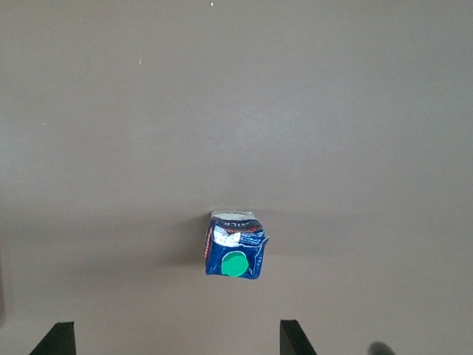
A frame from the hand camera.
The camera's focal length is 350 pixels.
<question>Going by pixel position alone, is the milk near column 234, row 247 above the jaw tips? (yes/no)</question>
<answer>Yes.</answer>
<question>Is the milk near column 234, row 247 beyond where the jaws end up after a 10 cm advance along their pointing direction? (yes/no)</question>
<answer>Yes.</answer>
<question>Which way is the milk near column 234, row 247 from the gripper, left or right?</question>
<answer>Right.</answer>
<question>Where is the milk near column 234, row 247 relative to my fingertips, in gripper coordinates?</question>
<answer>Right 5.5 cm, down 2.9 cm and forward 26.2 cm.</answer>
